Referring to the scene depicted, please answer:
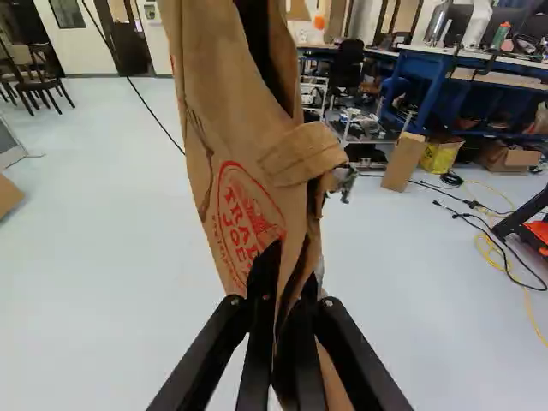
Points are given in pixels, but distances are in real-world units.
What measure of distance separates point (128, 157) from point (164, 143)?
436 millimetres

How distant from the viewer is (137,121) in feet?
9.800

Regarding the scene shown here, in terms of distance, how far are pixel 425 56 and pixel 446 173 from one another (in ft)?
3.653

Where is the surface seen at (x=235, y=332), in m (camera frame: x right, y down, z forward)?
(-0.026, 0.069, 0.118)

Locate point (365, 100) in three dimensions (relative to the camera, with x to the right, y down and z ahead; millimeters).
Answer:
(1626, -2191, 3947)

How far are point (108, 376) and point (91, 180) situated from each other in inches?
67.53

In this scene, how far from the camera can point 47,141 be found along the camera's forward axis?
2393 mm

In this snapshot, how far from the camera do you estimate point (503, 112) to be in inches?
78.20

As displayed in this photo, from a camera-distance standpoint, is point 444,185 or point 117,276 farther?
point 444,185

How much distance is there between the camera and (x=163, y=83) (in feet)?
16.125

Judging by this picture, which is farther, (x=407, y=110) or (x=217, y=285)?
(x=407, y=110)

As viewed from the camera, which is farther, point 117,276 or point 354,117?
point 354,117

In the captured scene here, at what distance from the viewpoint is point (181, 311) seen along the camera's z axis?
98.3cm

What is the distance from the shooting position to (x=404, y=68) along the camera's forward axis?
1.905m

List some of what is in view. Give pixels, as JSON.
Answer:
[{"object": "bag", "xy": [231, 111]}]

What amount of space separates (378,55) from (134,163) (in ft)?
11.674

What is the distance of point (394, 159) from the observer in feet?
5.600

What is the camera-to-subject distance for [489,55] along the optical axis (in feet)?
3.997
